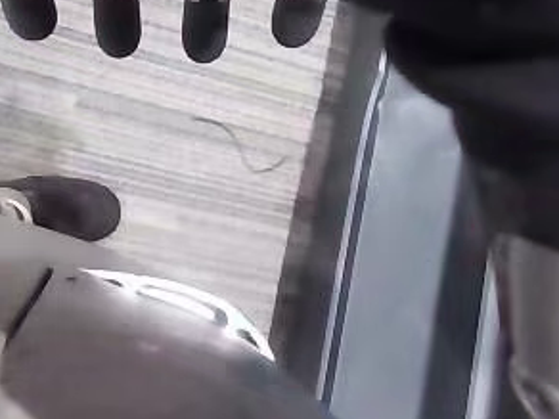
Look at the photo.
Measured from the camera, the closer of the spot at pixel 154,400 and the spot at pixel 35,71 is the spot at pixel 154,400.
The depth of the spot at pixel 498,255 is 89 millimetres.
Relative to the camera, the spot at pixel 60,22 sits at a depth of 556 millimetres.
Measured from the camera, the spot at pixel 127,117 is 585 millimetres away.
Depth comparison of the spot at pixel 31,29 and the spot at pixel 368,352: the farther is the spot at pixel 368,352.
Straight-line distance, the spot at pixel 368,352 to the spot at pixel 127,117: 324 millimetres.
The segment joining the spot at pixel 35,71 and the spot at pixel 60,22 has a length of 57 millimetres.
